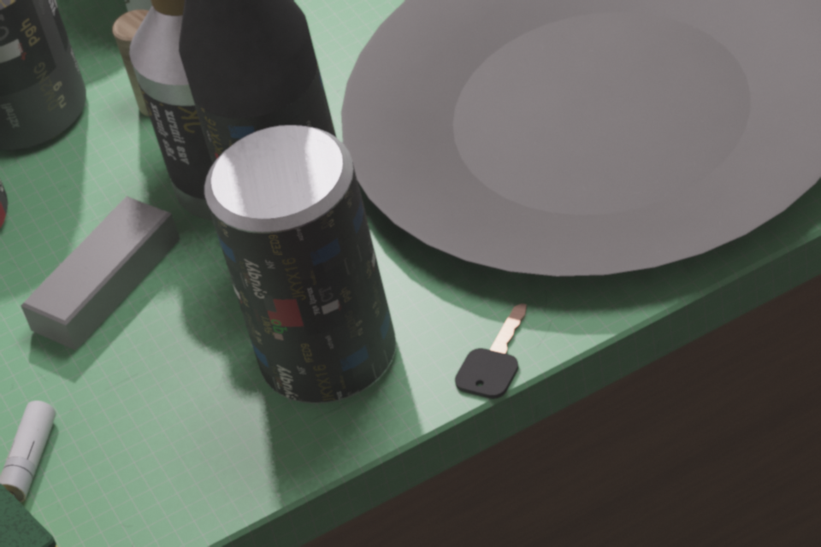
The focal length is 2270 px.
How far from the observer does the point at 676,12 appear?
1196 millimetres

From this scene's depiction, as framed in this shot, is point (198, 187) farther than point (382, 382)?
Yes

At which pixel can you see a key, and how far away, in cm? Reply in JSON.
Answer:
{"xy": [492, 362], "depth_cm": 105.0}

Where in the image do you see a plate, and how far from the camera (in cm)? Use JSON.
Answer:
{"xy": [586, 126], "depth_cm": 114.9}

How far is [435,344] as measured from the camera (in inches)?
42.04

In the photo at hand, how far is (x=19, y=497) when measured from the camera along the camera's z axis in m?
1.037

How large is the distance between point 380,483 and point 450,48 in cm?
27.3

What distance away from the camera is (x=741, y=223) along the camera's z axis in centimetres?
106.4

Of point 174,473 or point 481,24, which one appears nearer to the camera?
point 174,473

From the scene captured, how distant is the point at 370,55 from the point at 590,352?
0.231 metres

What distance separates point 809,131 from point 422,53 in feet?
0.702

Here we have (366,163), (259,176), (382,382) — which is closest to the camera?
(259,176)

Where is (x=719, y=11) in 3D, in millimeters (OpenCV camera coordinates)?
(162, -137, 1186)

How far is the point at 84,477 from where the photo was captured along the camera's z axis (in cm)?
104.6

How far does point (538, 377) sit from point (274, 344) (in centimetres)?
12.3

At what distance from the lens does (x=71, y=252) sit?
45.34 inches

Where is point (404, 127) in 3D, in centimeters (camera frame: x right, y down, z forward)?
(-0.3, -7.4, 115.9)

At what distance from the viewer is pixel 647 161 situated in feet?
3.687

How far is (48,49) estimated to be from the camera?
46.33 inches
